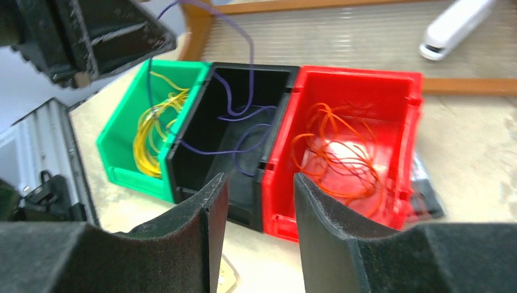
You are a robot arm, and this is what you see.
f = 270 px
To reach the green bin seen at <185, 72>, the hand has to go left.
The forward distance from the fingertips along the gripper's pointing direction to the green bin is 23.0cm.
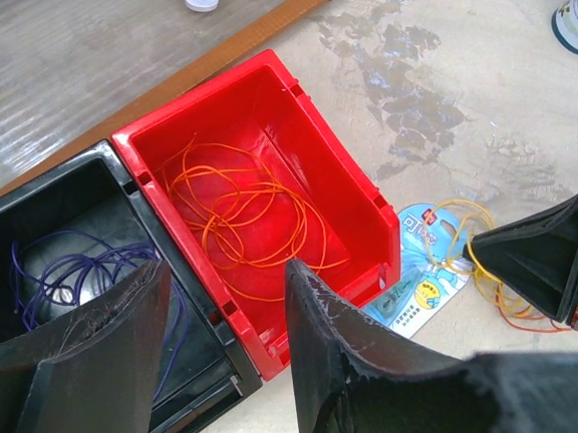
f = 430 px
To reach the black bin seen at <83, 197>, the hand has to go left.
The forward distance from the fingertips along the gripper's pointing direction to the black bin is 11.4cm.
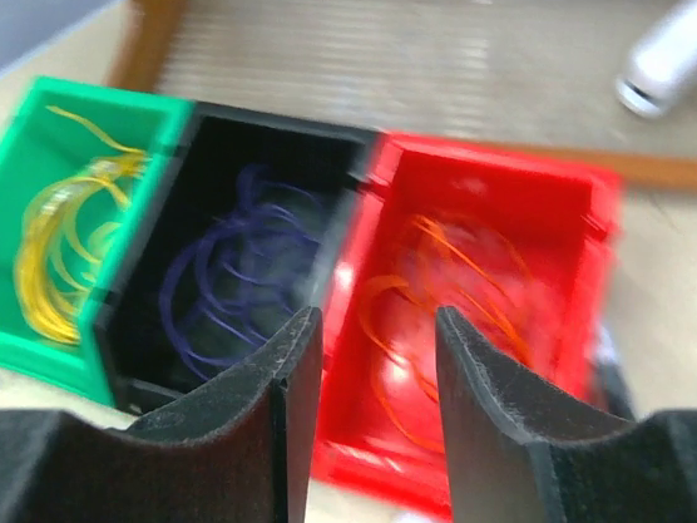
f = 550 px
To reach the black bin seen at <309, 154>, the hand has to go left.
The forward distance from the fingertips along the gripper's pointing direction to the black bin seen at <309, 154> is 16.6cm.
